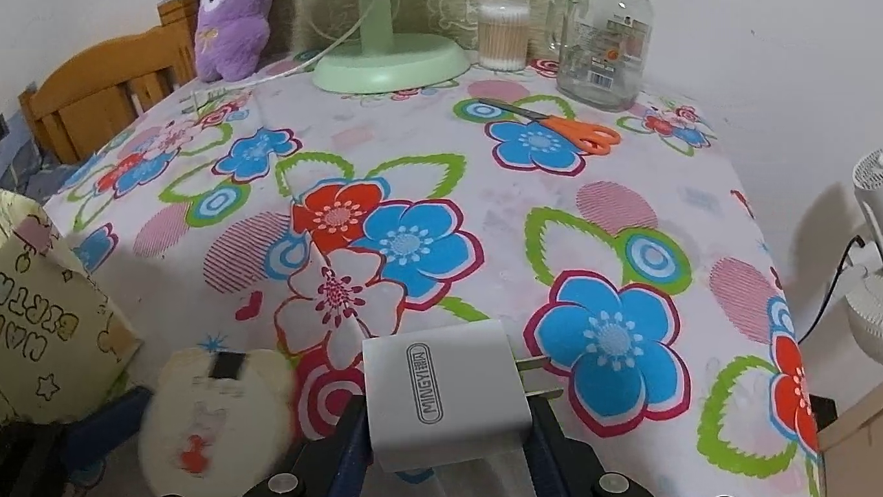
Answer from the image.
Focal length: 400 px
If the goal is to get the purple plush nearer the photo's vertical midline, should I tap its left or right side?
Left.
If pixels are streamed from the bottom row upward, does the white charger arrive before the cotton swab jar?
Yes.
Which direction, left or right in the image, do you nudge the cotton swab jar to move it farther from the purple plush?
Right.
